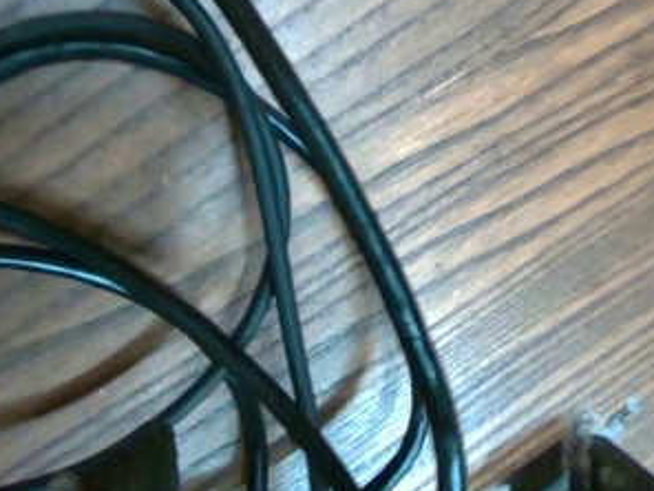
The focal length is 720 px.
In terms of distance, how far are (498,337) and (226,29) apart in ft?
0.336

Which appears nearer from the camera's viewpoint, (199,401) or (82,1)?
(82,1)

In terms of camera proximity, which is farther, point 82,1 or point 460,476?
point 460,476

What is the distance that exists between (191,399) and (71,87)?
2.81 inches

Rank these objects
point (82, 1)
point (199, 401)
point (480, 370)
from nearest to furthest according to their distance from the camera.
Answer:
point (82, 1), point (199, 401), point (480, 370)

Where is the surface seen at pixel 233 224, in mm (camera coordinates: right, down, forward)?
(-20, -5, 160)

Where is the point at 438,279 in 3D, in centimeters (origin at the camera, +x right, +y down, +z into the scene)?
(2.8, 0.8, 17.8)

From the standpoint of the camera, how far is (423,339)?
174 millimetres

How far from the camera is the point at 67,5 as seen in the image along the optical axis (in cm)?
14.2

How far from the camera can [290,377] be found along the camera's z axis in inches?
6.62

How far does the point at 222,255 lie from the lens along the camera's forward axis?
161mm

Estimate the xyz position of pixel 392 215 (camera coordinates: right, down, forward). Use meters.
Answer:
(0.016, -0.007, 0.171)

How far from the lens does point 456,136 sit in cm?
17.1

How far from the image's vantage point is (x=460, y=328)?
0.601 ft

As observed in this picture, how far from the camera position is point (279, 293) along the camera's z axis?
0.527 feet

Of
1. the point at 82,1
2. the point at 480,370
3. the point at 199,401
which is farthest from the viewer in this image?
the point at 480,370

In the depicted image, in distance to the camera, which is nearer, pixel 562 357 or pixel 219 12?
pixel 219 12

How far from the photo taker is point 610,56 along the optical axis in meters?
0.178

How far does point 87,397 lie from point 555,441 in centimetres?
12.4

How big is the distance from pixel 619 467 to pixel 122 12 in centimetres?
12.1

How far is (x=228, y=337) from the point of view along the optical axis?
0.166 metres

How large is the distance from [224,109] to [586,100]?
92mm

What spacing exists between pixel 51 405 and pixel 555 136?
133mm
